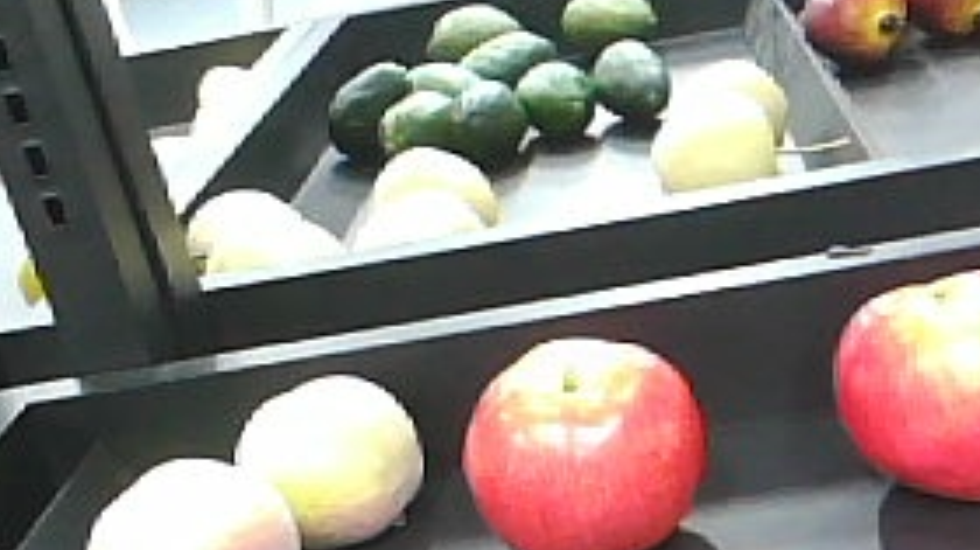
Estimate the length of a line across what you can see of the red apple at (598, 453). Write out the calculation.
Actual size ≈ 9.8 cm
Edge pixels: (463, 453), (705, 453)
Size in pixels = 705 − 463 = 242 px
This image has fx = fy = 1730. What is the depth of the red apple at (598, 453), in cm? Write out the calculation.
Distance = focal length × actual size ÷ size in pixels = 1730 × 9.8 ÷ 242 = 70.1 cm
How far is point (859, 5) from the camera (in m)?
1.318
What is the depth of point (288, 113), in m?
1.336
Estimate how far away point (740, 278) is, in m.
0.797
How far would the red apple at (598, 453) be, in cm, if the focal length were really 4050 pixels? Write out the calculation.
Distance = focal length × actual size ÷ size in pixels = 4050 × 9.8 ÷ 242 = 164.0 cm
